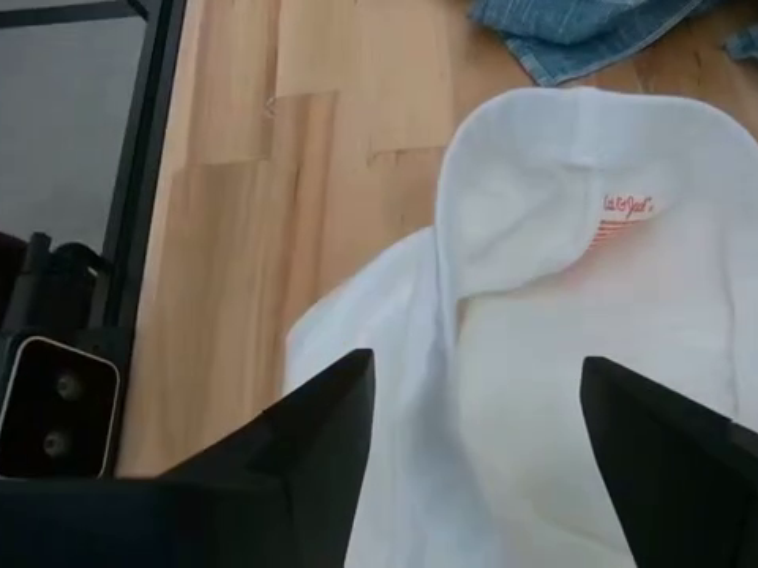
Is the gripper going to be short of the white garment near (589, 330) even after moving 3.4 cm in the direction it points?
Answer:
yes
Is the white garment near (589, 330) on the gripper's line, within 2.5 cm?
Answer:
no
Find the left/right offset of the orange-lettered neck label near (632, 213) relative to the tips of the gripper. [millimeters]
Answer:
Should be 56 mm to the right.
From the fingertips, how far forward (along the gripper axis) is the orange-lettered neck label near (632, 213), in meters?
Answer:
The orange-lettered neck label near (632, 213): 0.073 m.
